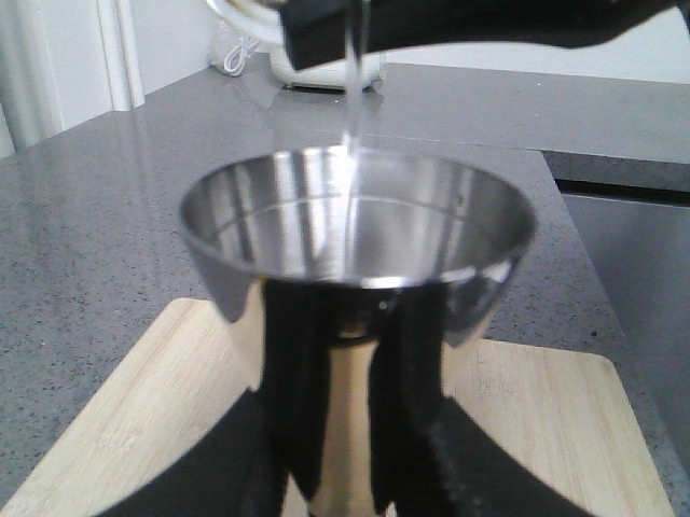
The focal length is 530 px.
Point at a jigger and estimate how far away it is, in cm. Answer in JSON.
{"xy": [343, 345], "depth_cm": 5.6}
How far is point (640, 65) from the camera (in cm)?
122.0
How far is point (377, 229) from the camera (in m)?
0.099
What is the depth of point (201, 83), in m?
0.986
